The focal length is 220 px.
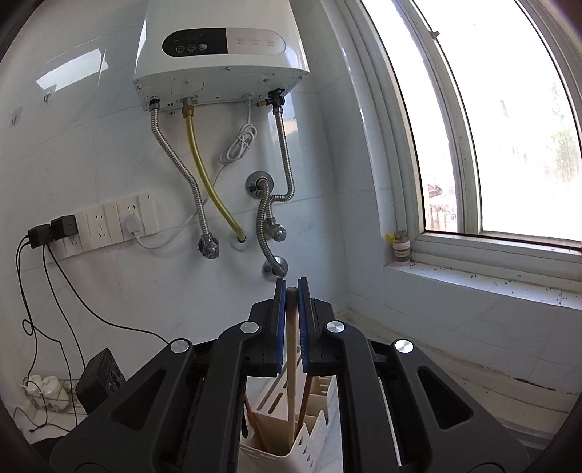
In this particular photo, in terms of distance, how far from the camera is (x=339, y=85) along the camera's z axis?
0.479m

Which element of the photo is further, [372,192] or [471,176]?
[372,192]

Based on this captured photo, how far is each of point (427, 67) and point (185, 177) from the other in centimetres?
59.8

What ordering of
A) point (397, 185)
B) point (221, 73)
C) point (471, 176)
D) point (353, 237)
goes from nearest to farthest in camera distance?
point (221, 73), point (471, 176), point (397, 185), point (353, 237)

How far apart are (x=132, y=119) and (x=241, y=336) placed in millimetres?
530

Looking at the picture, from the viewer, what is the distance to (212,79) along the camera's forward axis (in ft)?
1.077

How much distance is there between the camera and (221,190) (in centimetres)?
47.6

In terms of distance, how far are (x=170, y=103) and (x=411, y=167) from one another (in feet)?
1.822

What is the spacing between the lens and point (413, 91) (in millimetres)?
401

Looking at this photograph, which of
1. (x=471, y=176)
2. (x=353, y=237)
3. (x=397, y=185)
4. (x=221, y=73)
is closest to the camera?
(x=221, y=73)

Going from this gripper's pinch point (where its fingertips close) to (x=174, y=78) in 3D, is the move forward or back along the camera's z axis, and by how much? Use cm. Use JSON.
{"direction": "forward", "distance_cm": 15.5}

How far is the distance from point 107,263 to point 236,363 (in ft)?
1.633

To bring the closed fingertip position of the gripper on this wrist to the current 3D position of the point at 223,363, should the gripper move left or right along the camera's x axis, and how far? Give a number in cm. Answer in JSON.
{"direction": "left", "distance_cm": 2.1}

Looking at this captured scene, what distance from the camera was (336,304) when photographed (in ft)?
2.130

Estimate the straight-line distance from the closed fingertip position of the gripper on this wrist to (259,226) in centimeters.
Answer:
31.8

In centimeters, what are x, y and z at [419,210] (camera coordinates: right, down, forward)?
(30.7, -4.7, 46.8)

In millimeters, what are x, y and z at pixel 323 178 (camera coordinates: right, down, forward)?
(91, -139, 591)

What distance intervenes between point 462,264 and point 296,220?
0.413m

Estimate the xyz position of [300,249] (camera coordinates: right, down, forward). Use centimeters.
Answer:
(2.8, 4.9, 57.8)

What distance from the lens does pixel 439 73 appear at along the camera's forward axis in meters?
0.324

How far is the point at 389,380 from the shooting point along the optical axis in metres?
0.059

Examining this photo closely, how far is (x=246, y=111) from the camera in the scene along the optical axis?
47.8 centimetres

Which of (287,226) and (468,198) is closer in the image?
(468,198)

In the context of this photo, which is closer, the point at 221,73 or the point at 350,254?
the point at 221,73

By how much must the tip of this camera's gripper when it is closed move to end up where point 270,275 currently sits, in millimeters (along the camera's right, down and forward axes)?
(-49, 77, 413)

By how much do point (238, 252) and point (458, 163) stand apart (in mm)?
539

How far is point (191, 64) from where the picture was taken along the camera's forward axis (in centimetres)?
27.0
